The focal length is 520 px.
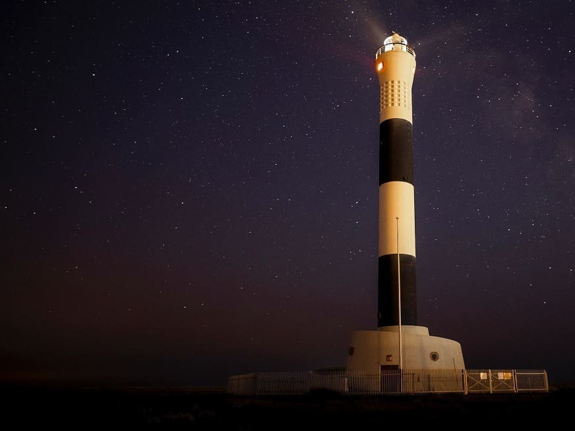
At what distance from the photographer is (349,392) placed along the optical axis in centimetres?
2683

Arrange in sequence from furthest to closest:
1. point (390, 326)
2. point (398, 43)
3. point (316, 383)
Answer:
point (398, 43) > point (390, 326) > point (316, 383)

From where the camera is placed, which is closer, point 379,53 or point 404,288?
point 404,288

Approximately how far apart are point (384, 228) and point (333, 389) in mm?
11552

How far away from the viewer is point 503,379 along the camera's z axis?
26706 mm

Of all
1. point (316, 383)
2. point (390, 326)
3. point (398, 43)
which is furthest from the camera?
point (398, 43)

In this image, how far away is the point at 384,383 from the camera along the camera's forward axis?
27240 mm

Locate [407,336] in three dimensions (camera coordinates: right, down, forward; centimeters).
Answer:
(692, 700, 2967)

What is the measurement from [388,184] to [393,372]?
41.9 feet

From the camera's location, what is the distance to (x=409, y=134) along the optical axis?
1392 inches

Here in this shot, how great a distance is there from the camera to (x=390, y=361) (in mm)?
29187

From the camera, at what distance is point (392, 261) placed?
32527mm

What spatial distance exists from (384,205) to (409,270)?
457 centimetres

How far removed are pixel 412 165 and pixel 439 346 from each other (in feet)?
39.9

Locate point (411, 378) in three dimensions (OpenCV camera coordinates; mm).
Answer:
(6516, 8557, 26885)

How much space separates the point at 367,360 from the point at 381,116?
55.0ft

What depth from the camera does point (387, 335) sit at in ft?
97.9

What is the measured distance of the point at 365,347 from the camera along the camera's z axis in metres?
30.4

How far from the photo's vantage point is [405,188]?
3406 centimetres

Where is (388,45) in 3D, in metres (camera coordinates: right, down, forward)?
(7.39, -12.47, 37.74)

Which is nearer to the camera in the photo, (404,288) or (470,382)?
(470,382)

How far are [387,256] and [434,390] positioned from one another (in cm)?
918
